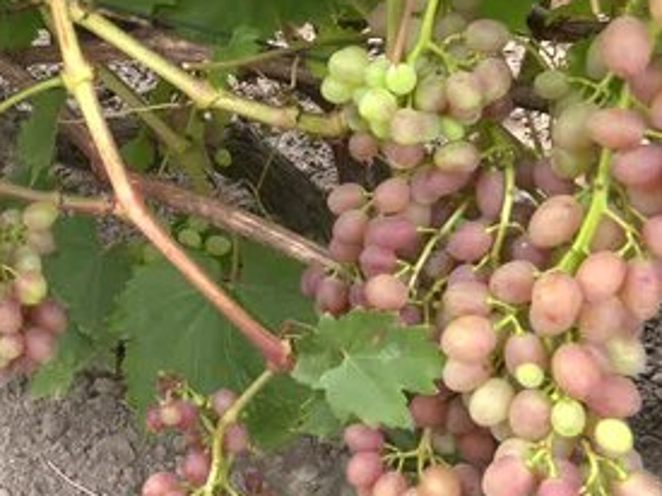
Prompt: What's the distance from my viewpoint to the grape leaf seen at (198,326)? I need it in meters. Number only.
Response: 1.38

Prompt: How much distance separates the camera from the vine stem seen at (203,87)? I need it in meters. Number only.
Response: 1.18

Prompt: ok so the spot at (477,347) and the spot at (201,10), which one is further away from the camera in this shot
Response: spot at (201,10)

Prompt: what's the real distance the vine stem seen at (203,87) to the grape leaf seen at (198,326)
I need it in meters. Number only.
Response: 0.26

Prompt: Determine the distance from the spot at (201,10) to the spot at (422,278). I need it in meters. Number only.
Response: 0.37

